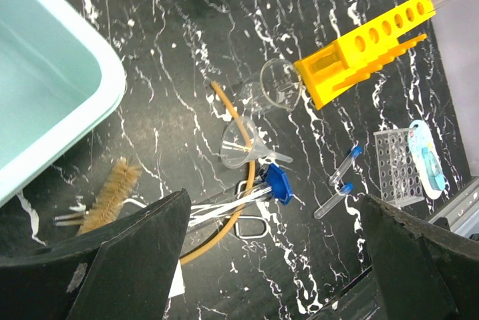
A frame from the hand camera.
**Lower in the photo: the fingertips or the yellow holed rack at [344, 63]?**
The fingertips

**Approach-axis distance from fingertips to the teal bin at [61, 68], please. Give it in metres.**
0.128 m

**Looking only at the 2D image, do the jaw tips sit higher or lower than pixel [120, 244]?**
Higher

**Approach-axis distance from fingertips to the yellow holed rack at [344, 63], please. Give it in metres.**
0.247 m

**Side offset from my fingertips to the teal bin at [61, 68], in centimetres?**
17.6 cm left

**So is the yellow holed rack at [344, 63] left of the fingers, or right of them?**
Right

